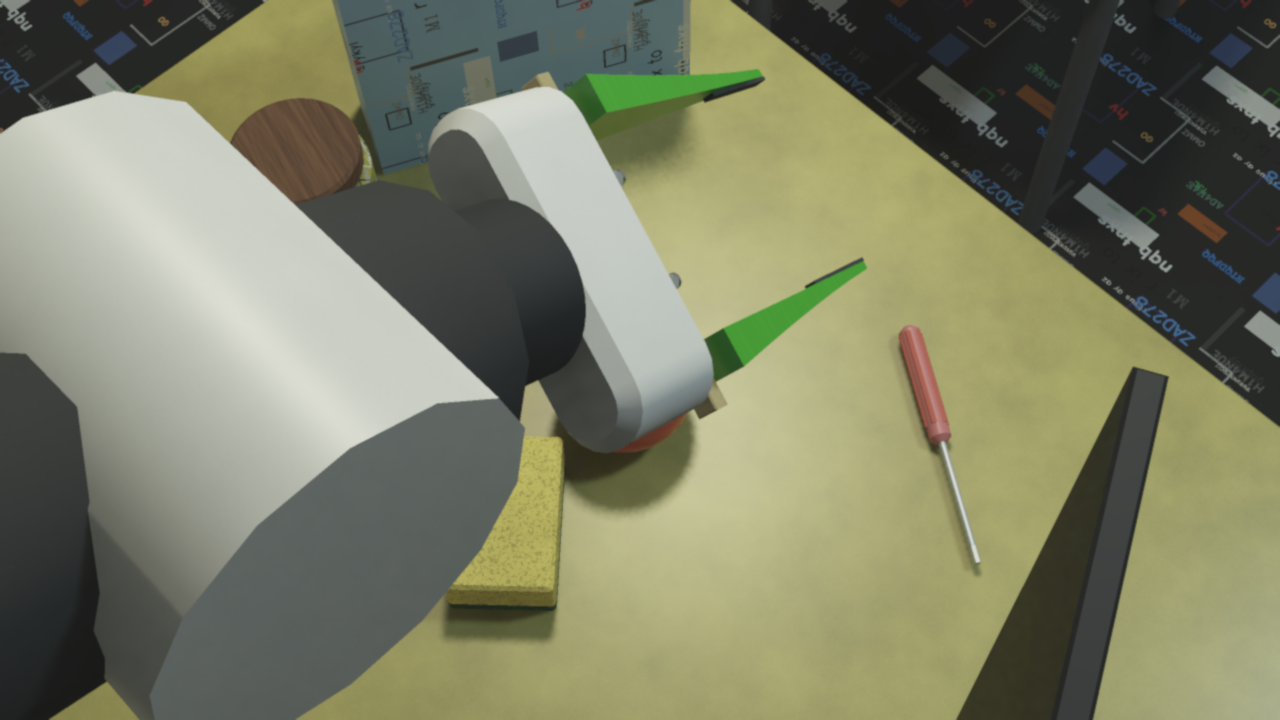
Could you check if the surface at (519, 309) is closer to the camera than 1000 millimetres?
Yes.
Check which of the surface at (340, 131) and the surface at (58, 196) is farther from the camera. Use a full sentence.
Comparing the surface at (340, 131) with the surface at (58, 196), the object at greater depth is the surface at (340, 131).
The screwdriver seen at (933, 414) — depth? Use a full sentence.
The camera sees the screwdriver seen at (933, 414) at a depth of 923 millimetres.
